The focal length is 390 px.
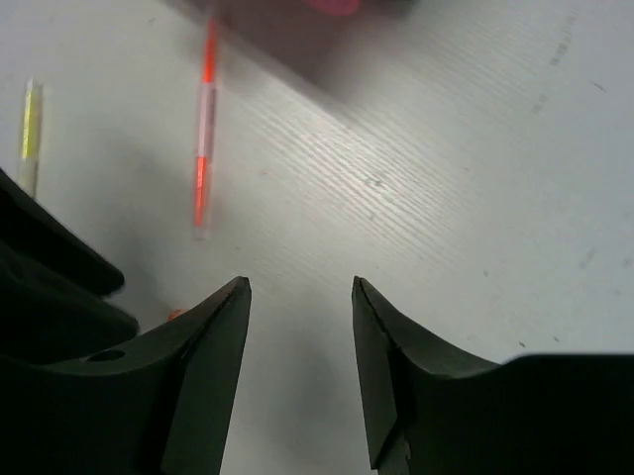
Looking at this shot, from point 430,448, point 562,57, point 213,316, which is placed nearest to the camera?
point 430,448

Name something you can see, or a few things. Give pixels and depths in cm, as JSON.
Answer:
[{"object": "orange pen", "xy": [203, 148], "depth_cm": 25.4}, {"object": "yellow pen", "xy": [30, 129], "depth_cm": 26.3}]

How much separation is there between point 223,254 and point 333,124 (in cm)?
11.3

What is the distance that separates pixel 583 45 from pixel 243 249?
0.842 ft

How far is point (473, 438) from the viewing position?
4.7cm

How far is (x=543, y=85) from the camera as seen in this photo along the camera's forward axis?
247 millimetres

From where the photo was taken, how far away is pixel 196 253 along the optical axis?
0.260m

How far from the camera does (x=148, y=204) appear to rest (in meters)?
0.262

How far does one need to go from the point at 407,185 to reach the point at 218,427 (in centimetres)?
19.2

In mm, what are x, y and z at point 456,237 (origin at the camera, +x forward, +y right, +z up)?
(252, 90, 4)

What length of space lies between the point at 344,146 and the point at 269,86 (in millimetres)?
64

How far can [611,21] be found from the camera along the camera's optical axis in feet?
0.803

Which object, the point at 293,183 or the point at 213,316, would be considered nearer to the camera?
the point at 213,316

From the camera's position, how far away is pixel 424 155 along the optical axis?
0.826ft

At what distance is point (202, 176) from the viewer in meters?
0.255

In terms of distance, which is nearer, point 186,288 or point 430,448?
point 430,448

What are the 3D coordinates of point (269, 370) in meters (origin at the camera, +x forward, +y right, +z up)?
(0.259, -0.032, -0.085)

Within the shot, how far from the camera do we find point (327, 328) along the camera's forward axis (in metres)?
0.257
